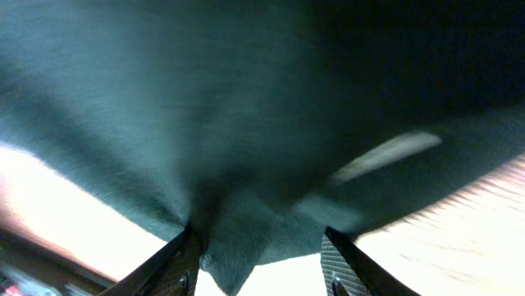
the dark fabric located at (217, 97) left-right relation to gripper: Left.
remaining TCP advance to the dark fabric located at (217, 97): 1.1 inches.
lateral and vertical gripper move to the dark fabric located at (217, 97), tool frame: Left by 0.6 inches and up by 1.8 inches.
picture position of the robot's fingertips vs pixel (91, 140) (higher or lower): Lower.
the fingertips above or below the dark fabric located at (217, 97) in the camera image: Below.
